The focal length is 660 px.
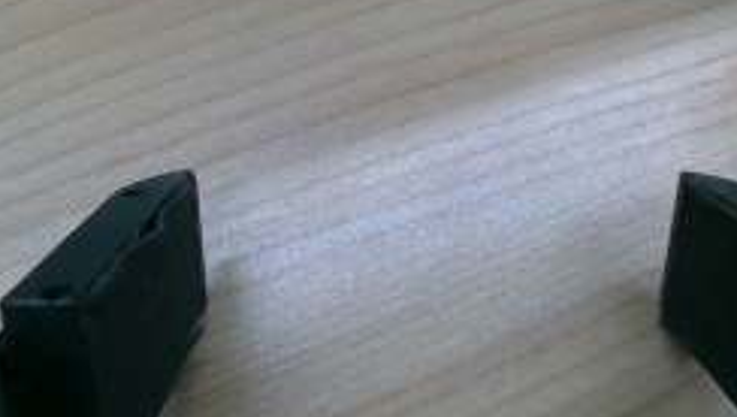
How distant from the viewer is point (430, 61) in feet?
0.42

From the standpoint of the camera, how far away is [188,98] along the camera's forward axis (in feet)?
0.41

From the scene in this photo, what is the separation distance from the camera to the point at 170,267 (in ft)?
0.26

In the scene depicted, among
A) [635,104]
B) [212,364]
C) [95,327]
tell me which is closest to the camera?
[95,327]

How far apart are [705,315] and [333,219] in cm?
5.8

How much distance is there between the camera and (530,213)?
0.11 metres

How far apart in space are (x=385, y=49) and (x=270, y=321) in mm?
58

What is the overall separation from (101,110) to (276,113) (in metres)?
0.03

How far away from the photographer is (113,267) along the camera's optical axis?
0.220 ft

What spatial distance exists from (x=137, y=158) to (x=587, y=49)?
89 mm

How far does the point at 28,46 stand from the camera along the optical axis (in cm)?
13.0

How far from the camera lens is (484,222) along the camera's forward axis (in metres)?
0.11

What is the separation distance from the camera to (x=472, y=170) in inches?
4.60

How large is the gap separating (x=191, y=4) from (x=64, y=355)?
0.300ft

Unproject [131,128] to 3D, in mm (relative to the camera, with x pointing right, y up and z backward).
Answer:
(-44, 15, -121)

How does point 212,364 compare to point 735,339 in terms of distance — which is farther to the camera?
point 212,364

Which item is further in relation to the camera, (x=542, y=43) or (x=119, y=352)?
(x=542, y=43)

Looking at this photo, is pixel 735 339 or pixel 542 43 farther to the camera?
pixel 542 43

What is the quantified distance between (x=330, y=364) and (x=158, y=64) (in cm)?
6.8

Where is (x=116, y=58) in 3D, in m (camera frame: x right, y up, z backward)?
(-0.050, 0.030, -0.128)

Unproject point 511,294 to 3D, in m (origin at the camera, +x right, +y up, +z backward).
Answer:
(0.023, -0.014, -0.107)

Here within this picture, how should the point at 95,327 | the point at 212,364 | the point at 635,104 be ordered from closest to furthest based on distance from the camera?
the point at 95,327, the point at 212,364, the point at 635,104

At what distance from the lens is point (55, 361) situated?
0.06 metres
